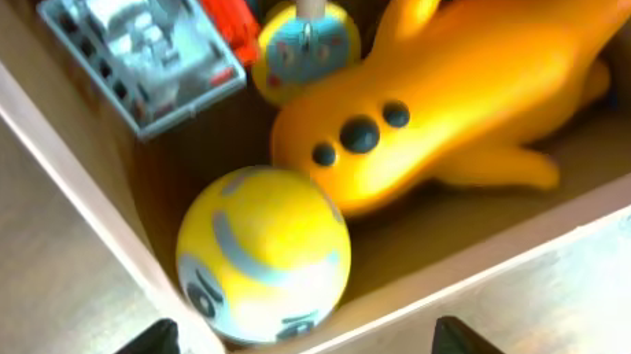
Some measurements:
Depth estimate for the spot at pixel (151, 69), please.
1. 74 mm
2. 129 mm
2
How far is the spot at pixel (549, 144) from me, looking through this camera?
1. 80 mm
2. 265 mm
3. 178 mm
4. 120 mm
3
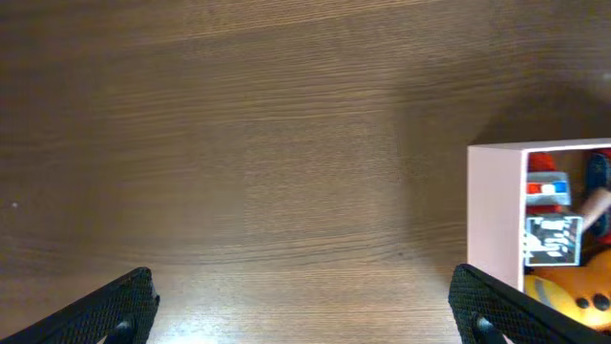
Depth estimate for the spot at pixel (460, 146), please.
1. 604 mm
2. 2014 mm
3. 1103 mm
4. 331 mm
4
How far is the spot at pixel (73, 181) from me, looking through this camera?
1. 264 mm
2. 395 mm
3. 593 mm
2
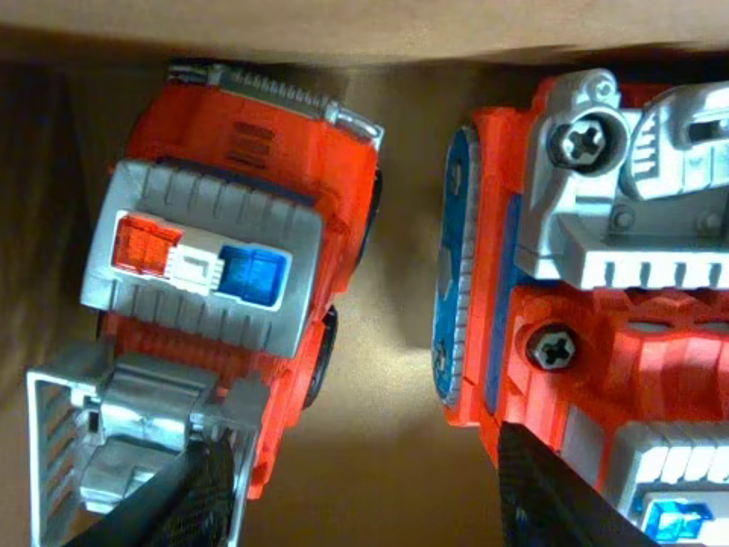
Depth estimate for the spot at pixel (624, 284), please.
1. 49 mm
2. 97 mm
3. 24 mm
2
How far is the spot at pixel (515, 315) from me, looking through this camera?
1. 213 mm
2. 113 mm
2
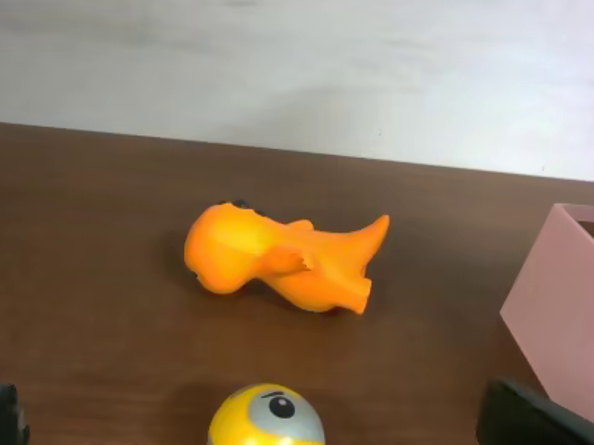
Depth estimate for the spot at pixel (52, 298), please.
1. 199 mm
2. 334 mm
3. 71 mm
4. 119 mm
2
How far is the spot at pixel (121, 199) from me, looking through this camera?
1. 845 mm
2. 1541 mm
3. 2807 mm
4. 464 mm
4
